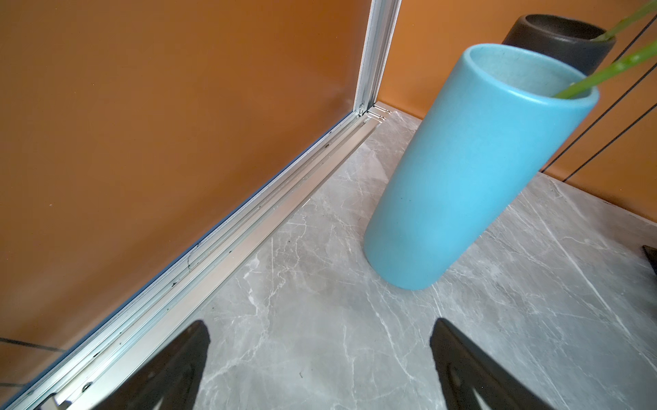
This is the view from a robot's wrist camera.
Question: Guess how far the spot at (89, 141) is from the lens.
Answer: Roughly 18.9 cm

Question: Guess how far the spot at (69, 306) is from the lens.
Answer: Roughly 23.3 cm

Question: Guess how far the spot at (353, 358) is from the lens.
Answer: Roughly 22.7 cm

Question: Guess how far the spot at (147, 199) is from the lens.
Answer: Roughly 24.9 cm

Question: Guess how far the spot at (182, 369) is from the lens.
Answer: Roughly 7.5 cm

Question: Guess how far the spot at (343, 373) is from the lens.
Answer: Roughly 21.9 cm

